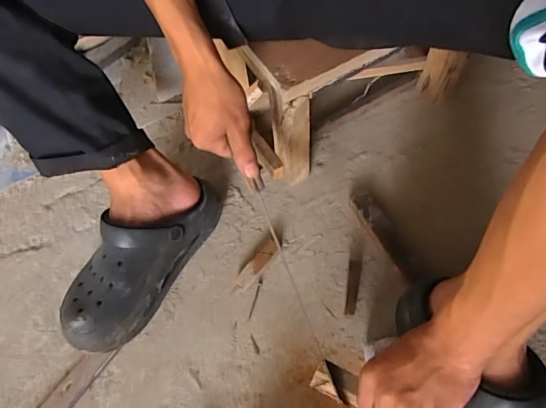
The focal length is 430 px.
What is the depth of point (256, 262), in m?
0.605
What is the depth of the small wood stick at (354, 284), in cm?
58.9
